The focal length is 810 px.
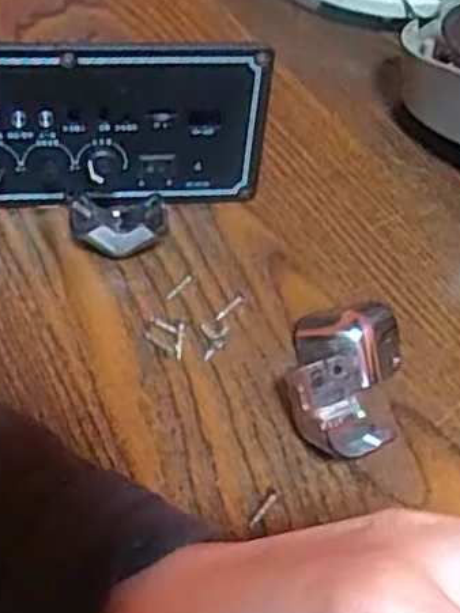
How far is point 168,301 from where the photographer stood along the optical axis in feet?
0.99

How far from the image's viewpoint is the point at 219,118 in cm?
31.1

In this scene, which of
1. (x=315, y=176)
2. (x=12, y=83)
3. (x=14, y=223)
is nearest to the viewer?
(x=12, y=83)

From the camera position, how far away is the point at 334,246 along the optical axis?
330mm

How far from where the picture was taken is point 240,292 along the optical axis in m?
0.31

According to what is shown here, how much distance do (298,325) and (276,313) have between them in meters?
0.01

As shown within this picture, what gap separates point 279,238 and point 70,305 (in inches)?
3.49

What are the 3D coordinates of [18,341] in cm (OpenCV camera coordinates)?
(-7.5, 1.3, 28.3)

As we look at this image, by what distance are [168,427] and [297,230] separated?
105 mm

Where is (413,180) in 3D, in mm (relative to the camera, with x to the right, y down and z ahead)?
(79, -55, 361)

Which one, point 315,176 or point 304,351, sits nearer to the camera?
point 304,351

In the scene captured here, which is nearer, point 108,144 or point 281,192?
point 108,144

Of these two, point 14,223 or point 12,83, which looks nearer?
point 12,83

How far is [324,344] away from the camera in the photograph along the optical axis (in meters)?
0.28

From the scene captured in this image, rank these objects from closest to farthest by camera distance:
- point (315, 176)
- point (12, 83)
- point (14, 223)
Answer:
point (12, 83), point (14, 223), point (315, 176)

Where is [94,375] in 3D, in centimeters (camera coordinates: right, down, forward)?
(-4.7, 2.4, 28.0)

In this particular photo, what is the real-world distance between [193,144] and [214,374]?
0.09 m

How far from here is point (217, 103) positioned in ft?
1.01

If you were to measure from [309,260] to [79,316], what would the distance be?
0.307 ft

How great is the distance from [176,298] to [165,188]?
1.93 inches

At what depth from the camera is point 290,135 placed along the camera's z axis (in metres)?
0.36

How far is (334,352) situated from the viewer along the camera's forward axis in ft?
0.92

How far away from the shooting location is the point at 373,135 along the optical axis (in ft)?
1.24
